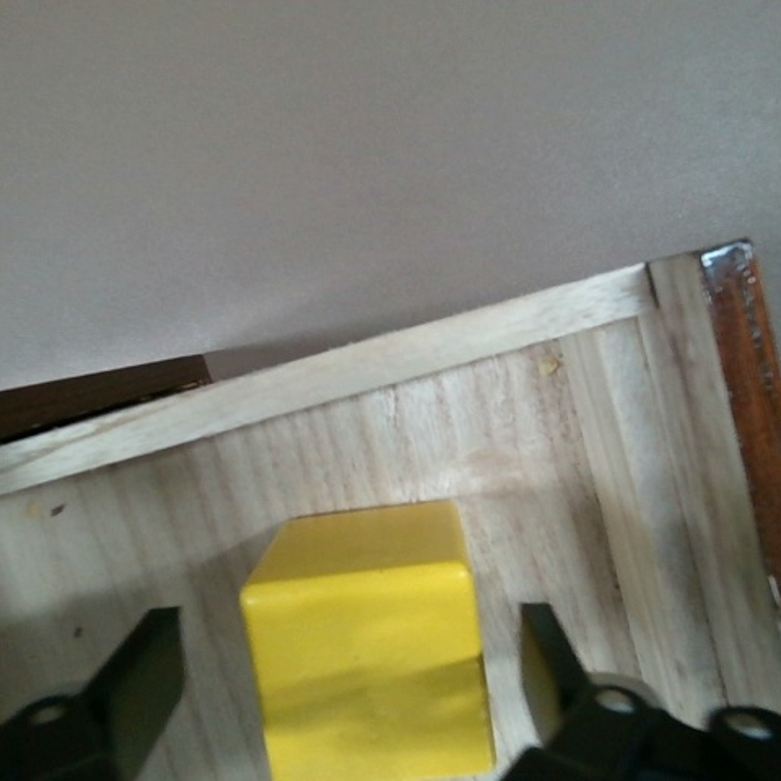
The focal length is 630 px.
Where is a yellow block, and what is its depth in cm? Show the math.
Position in the image: (362, 617)
Opposite edges: (253, 661), (479, 635)
Size in pixels = √((479 - 253)² + (661 - 635)²) = 227 px
Physical size ≈ 4.9 cm
Distance = focal length · physical size / size in pixels = 630 · 4.9 / 227 = 13.6 cm
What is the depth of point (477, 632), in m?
0.13
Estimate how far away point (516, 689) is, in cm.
18.1
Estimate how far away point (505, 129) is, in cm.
27.0
